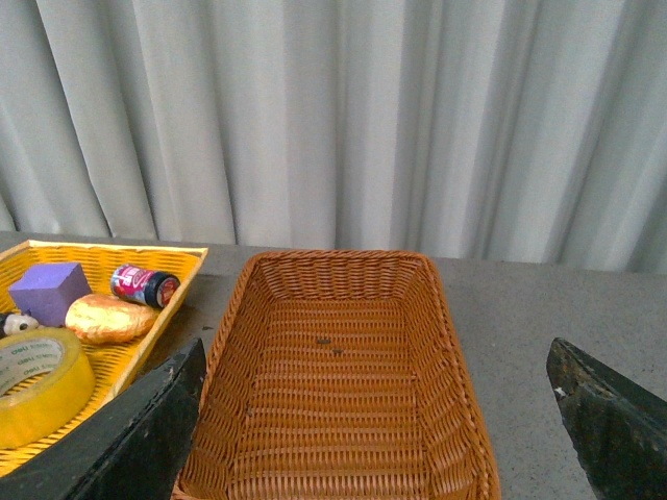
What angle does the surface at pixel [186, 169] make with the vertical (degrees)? approx. 11 degrees
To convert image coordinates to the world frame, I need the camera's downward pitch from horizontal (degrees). approx. 28 degrees
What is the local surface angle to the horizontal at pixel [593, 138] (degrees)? approx. 89 degrees
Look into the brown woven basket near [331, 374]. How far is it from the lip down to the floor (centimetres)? approx. 5.8 centimetres
